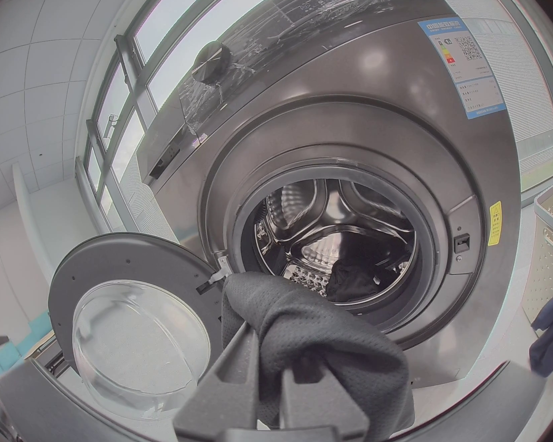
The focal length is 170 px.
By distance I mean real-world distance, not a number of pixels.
Checking: how far is point <208, 236> from point <263, 183>?
0.169 metres
Can you estimate how far point <318, 127> is from point <226, 241>?
0.235 metres
Is point <349, 143> more than 0.37 metres from where the picture was taken? Reply YES or NO.
NO
Please determine whether point <318, 127> is closer to the camera than point <266, 297>. Reply YES or NO.
NO
I need the actual distance from point <266, 297> to point <179, 77>, not the on-screen one.
1.638 metres
Which is nearer in depth, point <263, 183> or point <208, 236>?
point <263, 183>
In terms of distance from the camera, does point <179, 77> exceed point <226, 241>? Reply YES or NO.
YES
